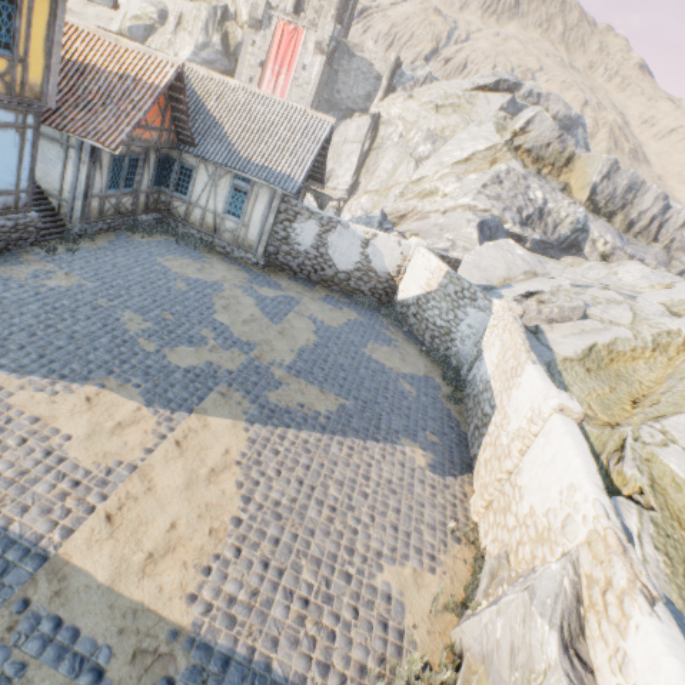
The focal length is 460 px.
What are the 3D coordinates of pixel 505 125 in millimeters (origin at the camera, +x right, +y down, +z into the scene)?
(13188, -17830, 37028)

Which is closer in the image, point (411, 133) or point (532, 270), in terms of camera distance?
point (532, 270)

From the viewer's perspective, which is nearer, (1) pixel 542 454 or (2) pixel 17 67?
(1) pixel 542 454

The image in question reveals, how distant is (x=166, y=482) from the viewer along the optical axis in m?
7.87

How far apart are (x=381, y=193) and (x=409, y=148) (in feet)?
16.3

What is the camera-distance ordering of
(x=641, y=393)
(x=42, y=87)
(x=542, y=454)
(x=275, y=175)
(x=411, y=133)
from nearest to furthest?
(x=542, y=454) → (x=42, y=87) → (x=641, y=393) → (x=275, y=175) → (x=411, y=133)

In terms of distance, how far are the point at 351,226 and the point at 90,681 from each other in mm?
16401

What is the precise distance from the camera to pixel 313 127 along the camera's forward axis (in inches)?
711

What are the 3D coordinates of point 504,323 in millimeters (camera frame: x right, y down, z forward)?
(4913, -630, 14360)

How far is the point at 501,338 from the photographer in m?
14.1

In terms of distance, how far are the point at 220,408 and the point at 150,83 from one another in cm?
1104

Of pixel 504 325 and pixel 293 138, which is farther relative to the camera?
pixel 293 138

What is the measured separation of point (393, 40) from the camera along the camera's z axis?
76198 mm

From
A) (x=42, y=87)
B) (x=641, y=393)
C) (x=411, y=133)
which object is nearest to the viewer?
(x=42, y=87)

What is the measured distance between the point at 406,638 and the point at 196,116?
1863 centimetres

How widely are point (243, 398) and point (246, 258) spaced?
9.52 meters

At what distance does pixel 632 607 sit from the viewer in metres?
5.38

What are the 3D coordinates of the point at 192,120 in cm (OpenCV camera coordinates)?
(-614, -906, 1773)

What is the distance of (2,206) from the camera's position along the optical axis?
11.8 meters

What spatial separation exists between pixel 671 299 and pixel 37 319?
22.4 m

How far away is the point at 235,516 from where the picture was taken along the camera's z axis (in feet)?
25.7

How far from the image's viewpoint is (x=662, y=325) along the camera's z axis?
54.9 ft

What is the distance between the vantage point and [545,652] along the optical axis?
5.69 m
